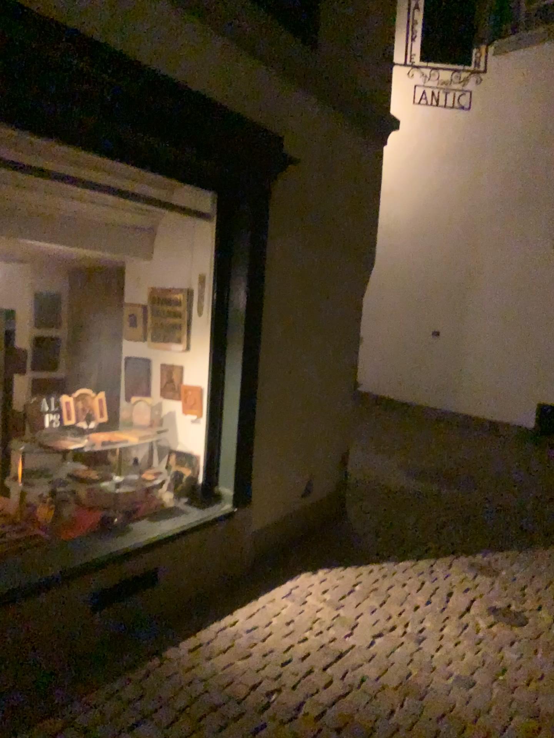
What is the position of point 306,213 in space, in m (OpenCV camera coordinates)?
(0.19, -0.93, 3.89)

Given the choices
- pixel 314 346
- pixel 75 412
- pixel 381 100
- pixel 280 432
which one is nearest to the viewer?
pixel 75 412

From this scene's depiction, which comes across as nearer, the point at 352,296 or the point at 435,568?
the point at 435,568

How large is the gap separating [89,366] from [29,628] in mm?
2478

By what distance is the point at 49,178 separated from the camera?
269 centimetres

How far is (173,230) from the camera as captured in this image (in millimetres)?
3594

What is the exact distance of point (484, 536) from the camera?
14.2ft

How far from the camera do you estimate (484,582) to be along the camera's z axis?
374 cm

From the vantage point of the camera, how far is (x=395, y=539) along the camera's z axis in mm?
4246

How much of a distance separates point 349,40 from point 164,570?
339 cm

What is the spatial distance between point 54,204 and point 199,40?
1018 mm

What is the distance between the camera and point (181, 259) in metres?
3.58

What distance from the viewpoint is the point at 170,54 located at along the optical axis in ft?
9.06

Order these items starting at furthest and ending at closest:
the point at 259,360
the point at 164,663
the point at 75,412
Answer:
the point at 259,360, the point at 75,412, the point at 164,663

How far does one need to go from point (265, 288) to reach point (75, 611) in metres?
1.93

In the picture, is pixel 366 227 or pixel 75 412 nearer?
pixel 75 412

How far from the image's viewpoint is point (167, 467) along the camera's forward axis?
358cm

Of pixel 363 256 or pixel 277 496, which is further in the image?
pixel 363 256

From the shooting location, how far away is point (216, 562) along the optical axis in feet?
11.1

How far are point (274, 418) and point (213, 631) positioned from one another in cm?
131

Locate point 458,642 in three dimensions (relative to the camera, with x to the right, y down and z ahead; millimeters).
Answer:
(891, 1374, 3012)

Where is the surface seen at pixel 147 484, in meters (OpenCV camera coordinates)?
(-0.73, 0.70, 3.51)

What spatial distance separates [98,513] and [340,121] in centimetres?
288
